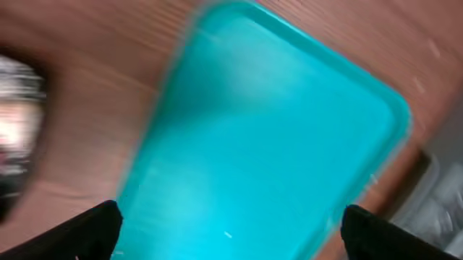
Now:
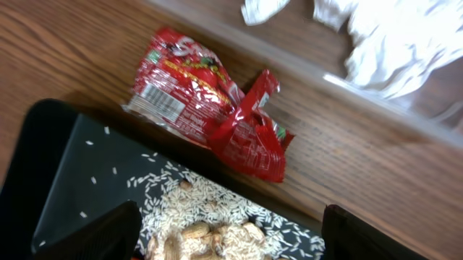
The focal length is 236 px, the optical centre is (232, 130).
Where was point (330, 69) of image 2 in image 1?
out of view
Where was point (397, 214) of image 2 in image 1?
[122, 58]
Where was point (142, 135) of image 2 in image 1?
out of view
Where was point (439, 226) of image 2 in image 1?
[154, 66]
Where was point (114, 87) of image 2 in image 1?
out of view
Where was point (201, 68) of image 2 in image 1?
out of view
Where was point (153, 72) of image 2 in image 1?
out of view
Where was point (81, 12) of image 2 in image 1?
out of view
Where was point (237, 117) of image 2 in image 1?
out of view
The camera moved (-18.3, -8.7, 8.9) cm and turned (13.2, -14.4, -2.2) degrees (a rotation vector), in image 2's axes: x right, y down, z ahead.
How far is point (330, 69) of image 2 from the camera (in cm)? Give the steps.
Match in image 1: out of view, so can't triangulate
Estimated depth ≈ 18.4 cm
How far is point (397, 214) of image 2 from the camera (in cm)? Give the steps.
Match in image 1: (122, 58)
Lens distortion: small
With the camera's turn undone = (122, 58) rotated by (-13.2, 14.4, 2.2) degrees = (192, 115)
Parallax in x = 192 − 397 = -205 px
Pixels from centre = 192 − 232 = -40 px
Depth = (focal length × move right − pixels from centre × move ahead) / parallax = (236 × (-18.3) − (-40) × 8.9) / (-205) = (-4318.8 − (-356)) / (-205) = -3962.8 / (-205) = 19.3 cm
